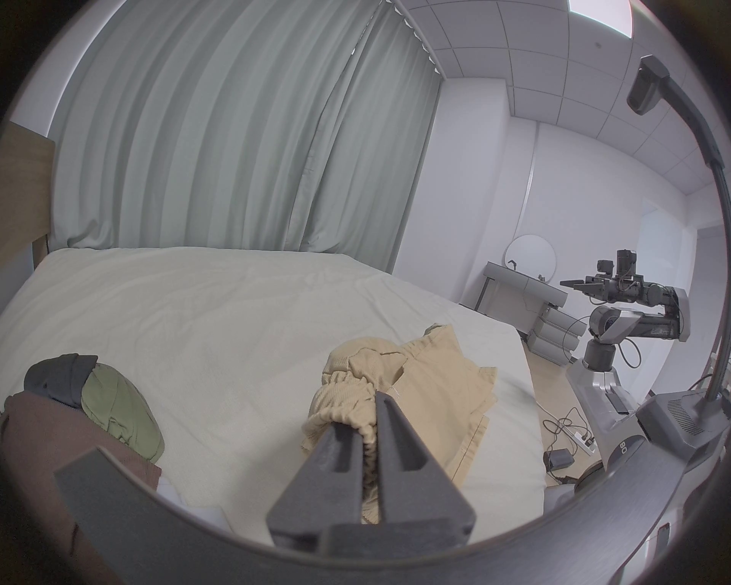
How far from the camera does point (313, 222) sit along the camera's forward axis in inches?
54.31

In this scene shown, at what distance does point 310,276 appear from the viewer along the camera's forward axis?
0.86 metres

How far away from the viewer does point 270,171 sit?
0.98 m

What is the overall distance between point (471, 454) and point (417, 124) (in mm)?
2473

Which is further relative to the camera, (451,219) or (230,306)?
(451,219)

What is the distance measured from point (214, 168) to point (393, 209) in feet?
5.29

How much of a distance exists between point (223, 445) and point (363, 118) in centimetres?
183.8

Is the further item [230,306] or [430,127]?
[430,127]

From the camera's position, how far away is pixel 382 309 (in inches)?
27.67

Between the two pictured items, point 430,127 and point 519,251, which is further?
point 519,251

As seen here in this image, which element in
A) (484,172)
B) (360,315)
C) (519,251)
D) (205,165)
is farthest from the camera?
(519,251)

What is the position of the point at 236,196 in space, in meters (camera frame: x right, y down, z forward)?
(-0.705, -0.527, 0.897)

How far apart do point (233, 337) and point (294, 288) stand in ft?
1.15

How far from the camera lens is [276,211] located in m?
1.15

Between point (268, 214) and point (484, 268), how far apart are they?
8.006 feet

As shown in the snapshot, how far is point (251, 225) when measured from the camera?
1045mm

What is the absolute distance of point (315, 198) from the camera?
133.1 cm

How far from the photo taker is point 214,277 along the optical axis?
56.4 cm

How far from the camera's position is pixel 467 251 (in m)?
1.93

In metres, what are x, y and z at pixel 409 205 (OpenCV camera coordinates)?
(0.492, -0.976, 2.068)

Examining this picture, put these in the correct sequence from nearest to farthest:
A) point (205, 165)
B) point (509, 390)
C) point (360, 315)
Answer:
point (509, 390) < point (360, 315) < point (205, 165)

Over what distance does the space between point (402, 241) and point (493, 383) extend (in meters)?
2.02

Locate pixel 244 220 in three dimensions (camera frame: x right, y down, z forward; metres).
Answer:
(-0.688, -0.416, 0.985)
